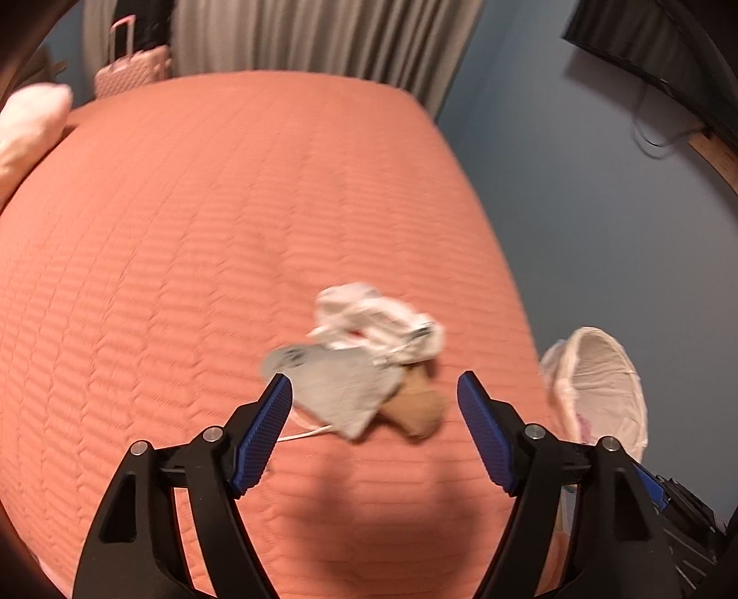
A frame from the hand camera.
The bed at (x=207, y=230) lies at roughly 0.287 m from the camera.
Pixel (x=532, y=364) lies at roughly 0.303 m from the camera.
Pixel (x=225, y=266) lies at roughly 0.268 m from the camera.
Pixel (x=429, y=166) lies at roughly 0.500 m from the camera.
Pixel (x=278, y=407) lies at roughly 0.097 m from the camera.
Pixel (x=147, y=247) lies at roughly 0.253 m from the camera.
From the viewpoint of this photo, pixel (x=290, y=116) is 0.508 m away.
